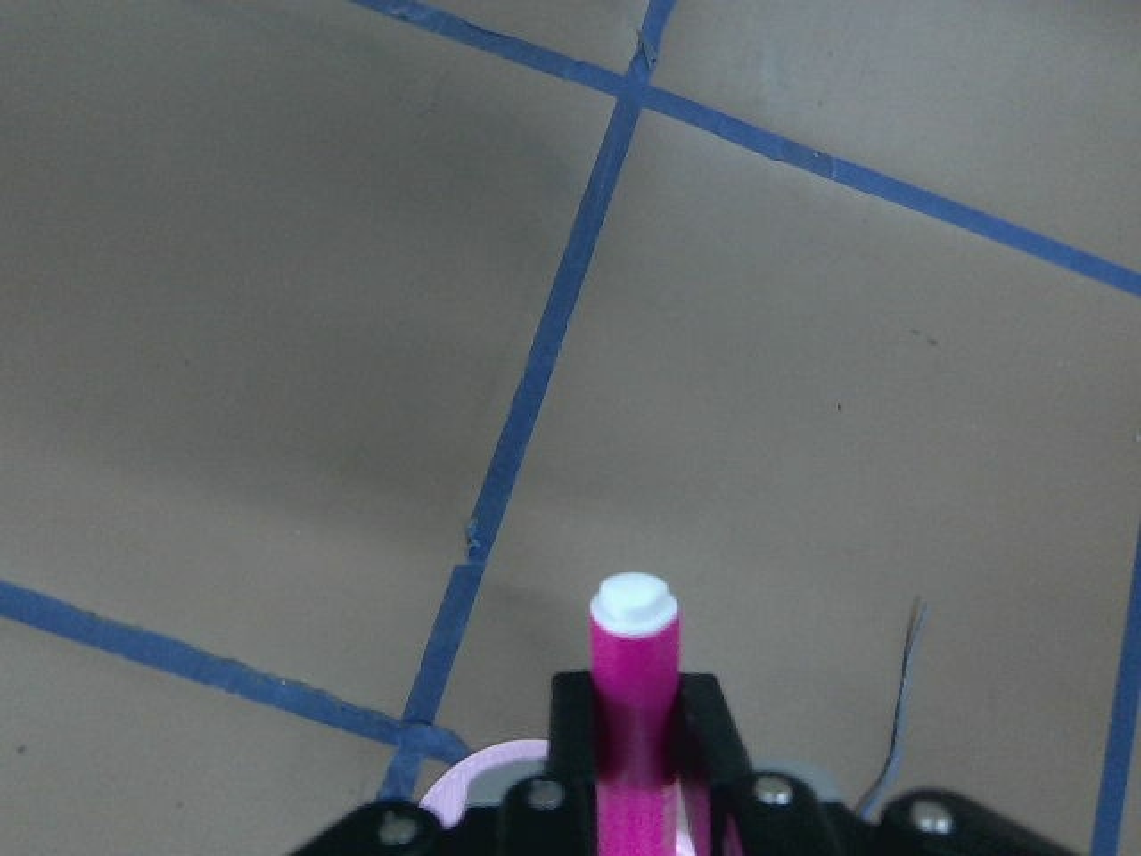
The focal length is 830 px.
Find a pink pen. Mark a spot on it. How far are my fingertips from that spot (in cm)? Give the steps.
Where the fingertips would meet: pixel (635, 726), depth: about 16.0 cm
Pink pen: pixel (635, 616), depth: about 14.2 cm
Forward = object depth - fingertip depth = 14.2 - 16.0 = -1.8 cm
Right of the fingertips: about -0.1 cm
Down from the fingertips: about -2.6 cm
Distance = sqrt(forward^2 + right^2 + down^2) = sqrt((-1.8)^2 + (-0.1)^2 + (-2.6)^2) = 3.2 cm
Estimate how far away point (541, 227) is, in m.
0.306
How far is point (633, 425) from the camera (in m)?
0.295
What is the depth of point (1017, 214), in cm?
33.5
